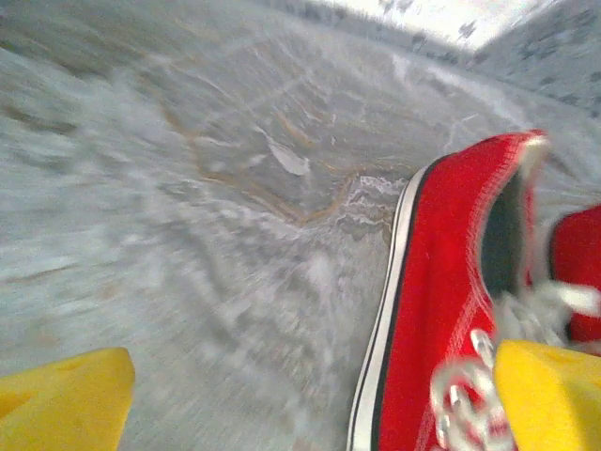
<question>What left-right shift would put the TCP in line with the shoe seen at x=568, y=246? No need to be exact.</question>
<answer>Roughly 15 cm right.</answer>
<question>right shift needed to reach the small red canvas low-top sneaker seen at x=462, y=234?</question>
<answer>Yes</answer>
<question>Are my fingertips within 9 cm of the white sole seen at x=372, y=364?</question>
<answer>No</answer>
<question>From the fingertips, how far forward (along the gripper axis) is the small red canvas low-top sneaker seen at x=462, y=234? No need to be exact.</question>
<answer>About 9 cm, forward only.</answer>
